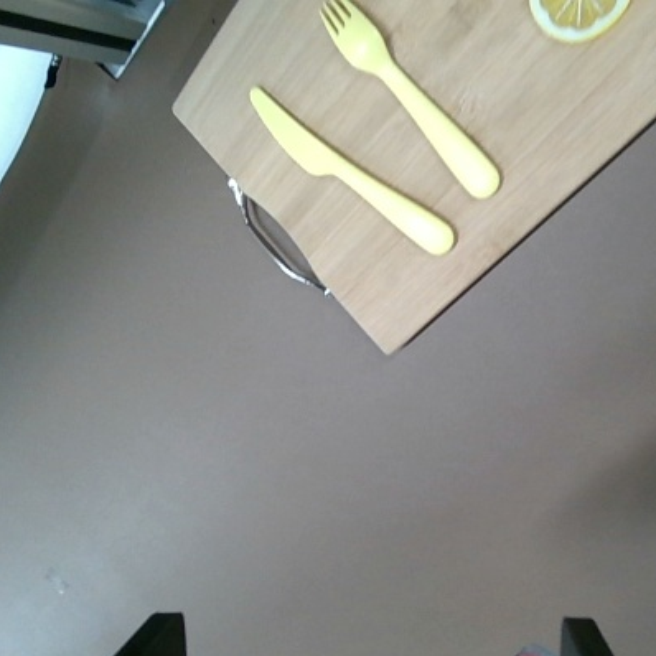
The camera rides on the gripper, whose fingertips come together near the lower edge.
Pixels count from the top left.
Prompt: What's the left-right, up-down, front-back correction to get the jaws on the cutting board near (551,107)? Report lengths in mm. Digits only. Positive means right and down and forward.
Response: (90, -206, 238)

